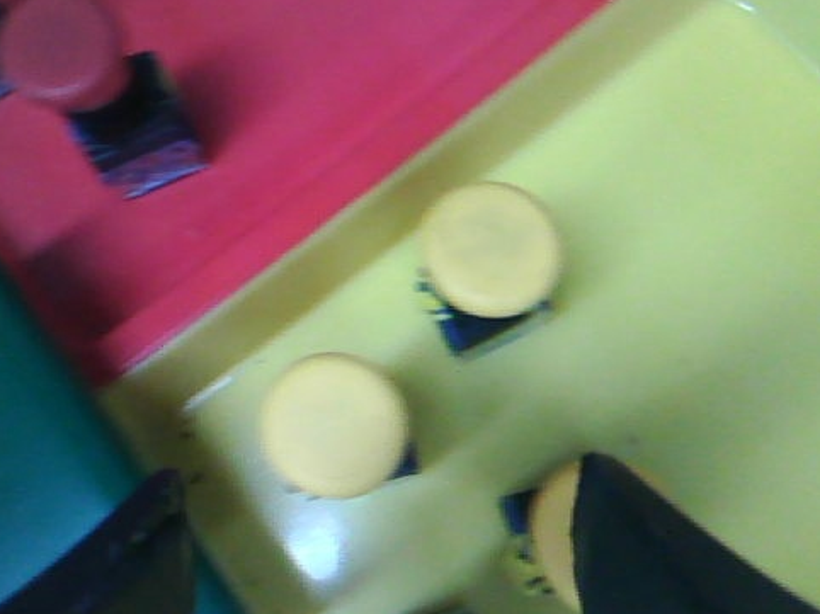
The yellow button at 492,249 has a width of 0.036 m.
The distance between the lens and the yellow button at 492,249 is 0.224 m.
Relative to the camera, the red tray at 325,38 sits at a depth of 0.330 m.
Going straight from the yellow button at 492,249 to the red tray at 325,38 covers 0.149 m.
